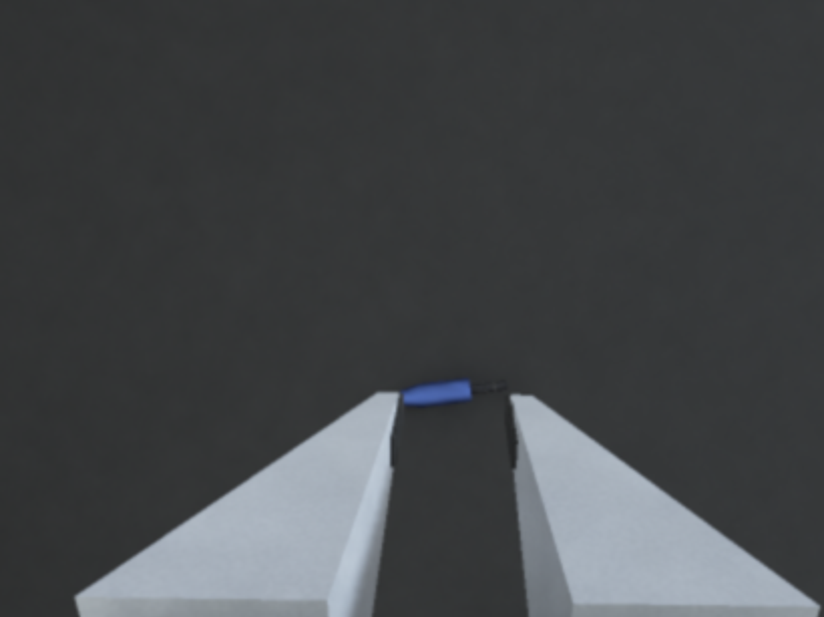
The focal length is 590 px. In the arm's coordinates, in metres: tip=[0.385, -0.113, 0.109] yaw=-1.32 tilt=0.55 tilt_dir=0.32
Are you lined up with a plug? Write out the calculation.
Plug: at (447, 392)
Where the gripper would land: (463, 419)
Offset right in the picture ≈ -0.006 m
Offset up in the picture ≈ 0.010 m
Picture right, in the arm's axes = (cos(yaw), sin(yaw)) = (cos(-1.32), sin(-1.32)) = (0.248, -0.969)
Picture up, in the arm's axes = (-sin(yaw), cos(yaw)) = (0.969, 0.248)
Move = offset right * picture right + offset up * picture up = -0.006 * (0.248, -0.969) + 0.010 * (0.969, 0.248) = (0.008, 0.008) m
New position = tip + move = (0.385, -0.113) + (0.008, 0.008) = (0.393, -0.105) m
Distance to move = sqrt(0.008^2 + 0.008^2) = 0.011 m
Lined up (within 0.02 m)? 0.011 < 0.02, so yes
